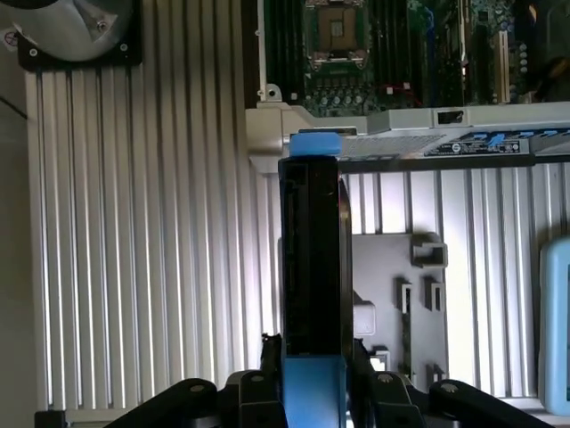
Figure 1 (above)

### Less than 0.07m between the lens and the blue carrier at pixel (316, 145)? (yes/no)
No.

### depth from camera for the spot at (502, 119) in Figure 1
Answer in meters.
Somewhere near 0.279m.

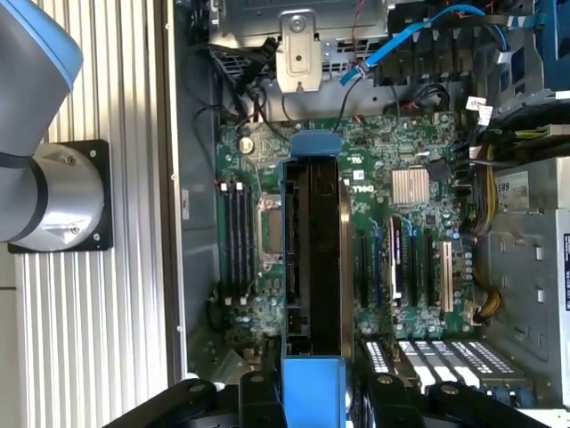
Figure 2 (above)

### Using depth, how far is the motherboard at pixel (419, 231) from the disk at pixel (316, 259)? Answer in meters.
Around 0.362m, point to point.

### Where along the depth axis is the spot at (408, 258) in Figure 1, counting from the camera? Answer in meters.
Close to 0.438m.

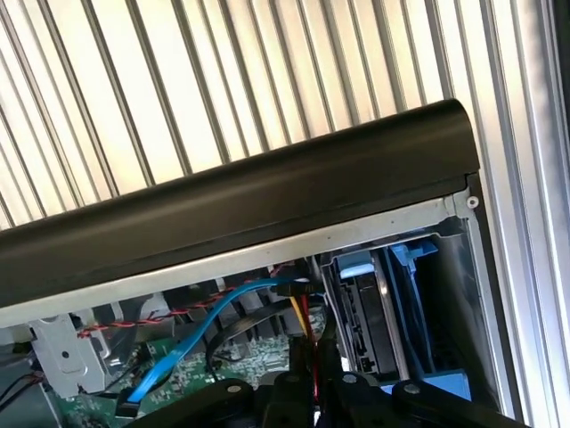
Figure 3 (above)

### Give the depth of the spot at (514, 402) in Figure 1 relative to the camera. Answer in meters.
Looks like 0.439m.

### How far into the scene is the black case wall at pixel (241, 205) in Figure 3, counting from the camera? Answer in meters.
0.156m from the camera.

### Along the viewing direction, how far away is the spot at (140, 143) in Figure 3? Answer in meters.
Approximately 0.334m.

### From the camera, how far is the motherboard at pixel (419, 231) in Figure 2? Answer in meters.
0.443m from the camera.

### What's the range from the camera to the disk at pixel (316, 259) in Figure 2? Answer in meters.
Around 0.118m.

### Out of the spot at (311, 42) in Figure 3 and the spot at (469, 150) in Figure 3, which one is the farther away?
My answer is the spot at (311, 42) in Figure 3.

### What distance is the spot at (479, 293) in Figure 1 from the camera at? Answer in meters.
About 0.441m.

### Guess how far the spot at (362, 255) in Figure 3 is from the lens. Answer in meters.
I'd estimate 0.170m.

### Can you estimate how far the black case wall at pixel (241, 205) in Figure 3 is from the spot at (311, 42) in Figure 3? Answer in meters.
About 0.209m.

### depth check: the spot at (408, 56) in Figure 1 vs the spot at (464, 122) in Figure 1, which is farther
The farther one is the spot at (408, 56) in Figure 1.

